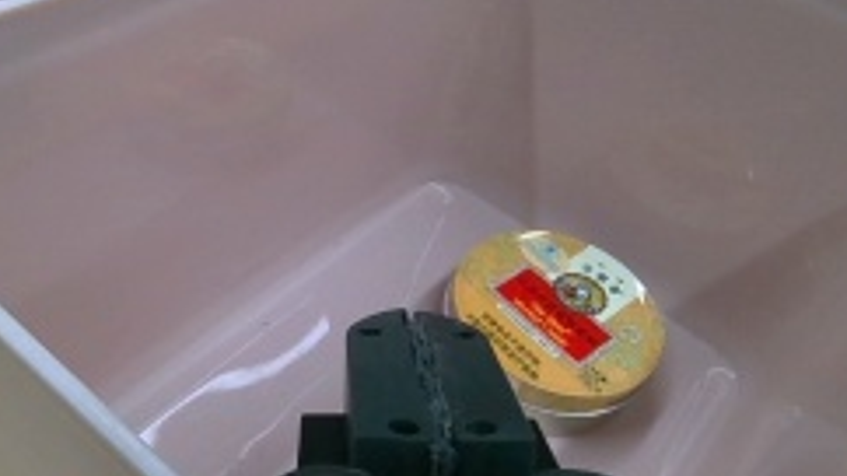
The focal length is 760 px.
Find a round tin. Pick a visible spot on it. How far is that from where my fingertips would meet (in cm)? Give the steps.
Where the fingertips would meet: at (411, 390), depth ≈ 11.4 cm
Round tin: at (561, 306), depth ≈ 24.5 cm
Ahead = object depth - fingertip depth = 24.5 - 11.4 = 13.1 cm
Right of the fingertips ≈ 6.0 cm
Down from the fingertips ≈ -1.8 cm
Total distance = √(ahead² + right² + down²) = √(13.1² + 6.0² + (-1.8)²) = 14.5 cm
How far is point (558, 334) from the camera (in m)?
0.238
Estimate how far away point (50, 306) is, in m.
0.184
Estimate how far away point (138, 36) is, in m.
0.158
